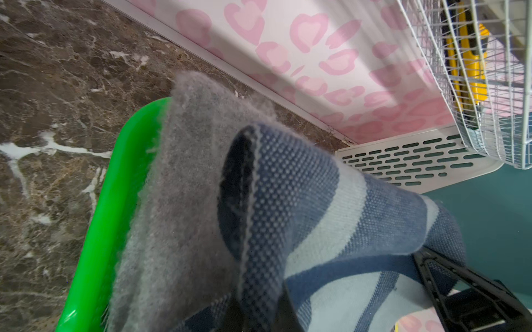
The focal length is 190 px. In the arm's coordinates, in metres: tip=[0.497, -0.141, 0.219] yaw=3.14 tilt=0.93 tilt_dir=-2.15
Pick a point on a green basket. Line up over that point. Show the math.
Green basket: pixel (89, 293)
Spot straight below the gripper: (174, 239)
Gap right in the picture ≈ -0.072 m
Gap up in the picture ≈ -0.021 m
Picture right, in the arm's axes = (cos(yaw), sin(yaw)) = (cos(3.14), sin(3.14)) = (-1.000, 0.002)
Picture up, in the arm's axes = (-sin(yaw), cos(yaw)) = (-0.002, -1.000)
Move = gap right × picture right + gap up × picture up = -0.072 × (-1.000, 0.002) + (-0.021) × (-0.002, -1.000) = (0.072, 0.021) m
Goal = tip + move = (0.497, -0.141) + (0.072, 0.021) = (0.569, -0.120) m
Length of the move = √(0.072² + 0.021²) = 0.075 m
Lined up before moving (within 0.02 m)? 0.075 ≥ 0.02, so no
